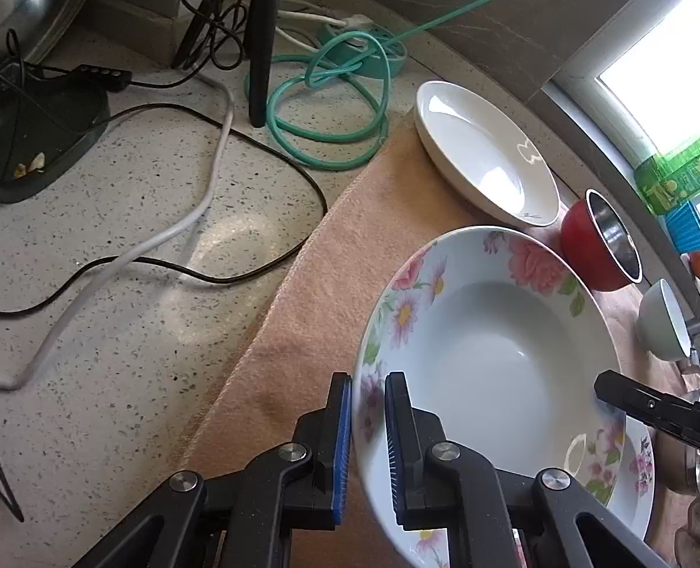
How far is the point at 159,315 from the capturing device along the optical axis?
0.629 ft

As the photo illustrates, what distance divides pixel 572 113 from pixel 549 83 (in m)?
0.064

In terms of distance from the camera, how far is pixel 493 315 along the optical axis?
0.578ft

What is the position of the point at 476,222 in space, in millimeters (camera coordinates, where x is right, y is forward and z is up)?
(104, 279, 52)

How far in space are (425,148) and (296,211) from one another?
0.124 meters

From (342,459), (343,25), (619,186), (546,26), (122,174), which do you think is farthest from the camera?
(619,186)

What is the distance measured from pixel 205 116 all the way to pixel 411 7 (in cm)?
35.4

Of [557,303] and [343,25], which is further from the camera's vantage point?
[343,25]

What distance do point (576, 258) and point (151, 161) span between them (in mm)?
384

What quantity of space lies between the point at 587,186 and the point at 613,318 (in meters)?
0.248

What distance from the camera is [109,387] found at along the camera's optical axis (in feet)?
0.536

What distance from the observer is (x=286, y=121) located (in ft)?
0.960

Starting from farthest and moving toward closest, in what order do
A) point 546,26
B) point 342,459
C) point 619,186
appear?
point 619,186
point 546,26
point 342,459

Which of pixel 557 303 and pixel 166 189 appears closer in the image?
pixel 557 303

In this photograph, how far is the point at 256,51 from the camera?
0.731 feet

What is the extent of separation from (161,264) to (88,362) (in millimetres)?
75

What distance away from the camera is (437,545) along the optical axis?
10.6 cm

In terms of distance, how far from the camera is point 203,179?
23.8 centimetres

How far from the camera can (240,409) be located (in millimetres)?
160

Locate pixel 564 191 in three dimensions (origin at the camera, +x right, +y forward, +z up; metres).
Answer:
(0.329, 0.465, 0.145)

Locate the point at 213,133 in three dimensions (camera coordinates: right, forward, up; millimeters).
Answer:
(-112, 258, 123)

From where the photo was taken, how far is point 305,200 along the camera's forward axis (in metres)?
0.266

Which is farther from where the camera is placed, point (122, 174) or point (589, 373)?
point (122, 174)
